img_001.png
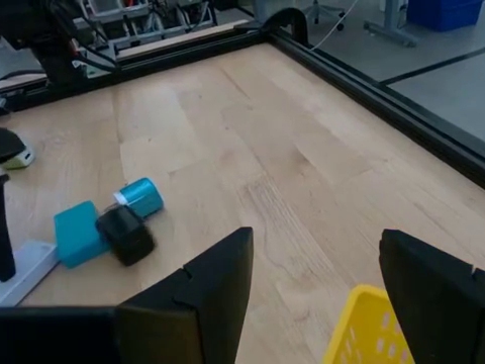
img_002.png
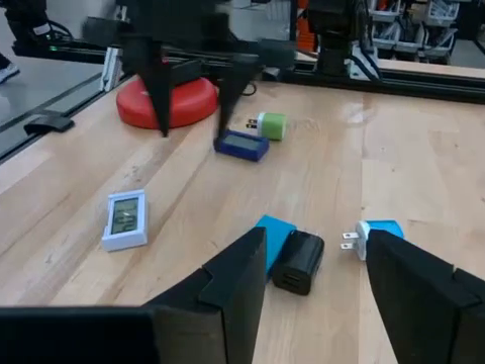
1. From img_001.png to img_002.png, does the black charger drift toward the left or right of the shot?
right
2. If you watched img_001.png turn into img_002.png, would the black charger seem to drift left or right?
right
